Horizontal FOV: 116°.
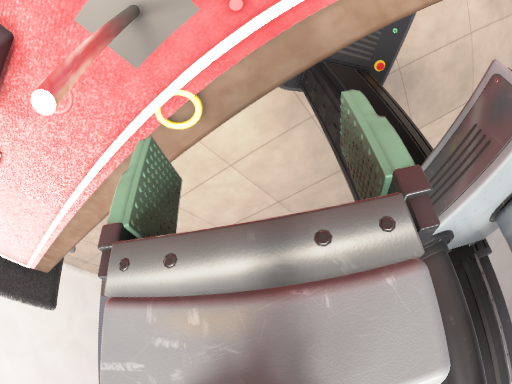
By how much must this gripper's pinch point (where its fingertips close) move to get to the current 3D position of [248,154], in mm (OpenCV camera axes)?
(-40, -188, 1313)

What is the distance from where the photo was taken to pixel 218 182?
1603mm

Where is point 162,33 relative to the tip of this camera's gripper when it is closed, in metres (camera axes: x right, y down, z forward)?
(-0.098, -0.144, 0.096)

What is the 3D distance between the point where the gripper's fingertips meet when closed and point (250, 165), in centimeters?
139.6

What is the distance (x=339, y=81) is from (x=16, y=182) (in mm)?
845

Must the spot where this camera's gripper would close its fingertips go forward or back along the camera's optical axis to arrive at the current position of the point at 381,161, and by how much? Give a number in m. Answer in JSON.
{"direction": "back", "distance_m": 0.049}

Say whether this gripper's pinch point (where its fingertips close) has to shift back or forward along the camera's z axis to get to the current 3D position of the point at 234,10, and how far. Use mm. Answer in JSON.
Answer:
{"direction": "forward", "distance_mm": 78}

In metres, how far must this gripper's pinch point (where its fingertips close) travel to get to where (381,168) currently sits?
0.070

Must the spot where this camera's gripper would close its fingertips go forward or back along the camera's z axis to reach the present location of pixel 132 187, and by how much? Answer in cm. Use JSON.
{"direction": "back", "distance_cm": 2.7}

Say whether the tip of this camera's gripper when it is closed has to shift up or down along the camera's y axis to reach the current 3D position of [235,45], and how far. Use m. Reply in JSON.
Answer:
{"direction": "up", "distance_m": 0.137}

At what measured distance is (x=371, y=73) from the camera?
0.815 metres

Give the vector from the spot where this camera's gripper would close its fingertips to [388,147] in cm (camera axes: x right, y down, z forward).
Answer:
(5.0, 1.1, -4.7)

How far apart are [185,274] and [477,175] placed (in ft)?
0.895

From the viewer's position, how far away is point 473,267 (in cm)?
34.5

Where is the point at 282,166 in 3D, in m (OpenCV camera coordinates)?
(0.165, -0.158, 1.564)

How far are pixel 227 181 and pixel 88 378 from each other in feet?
9.095

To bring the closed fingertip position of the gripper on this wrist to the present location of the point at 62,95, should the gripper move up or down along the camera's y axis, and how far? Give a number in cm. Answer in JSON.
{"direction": "up", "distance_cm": 2.1}

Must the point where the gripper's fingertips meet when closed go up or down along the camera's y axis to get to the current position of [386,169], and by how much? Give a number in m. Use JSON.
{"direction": "down", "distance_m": 0.020}

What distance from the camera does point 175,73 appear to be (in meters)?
0.267

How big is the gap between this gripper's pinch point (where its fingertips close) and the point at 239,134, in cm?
121.9
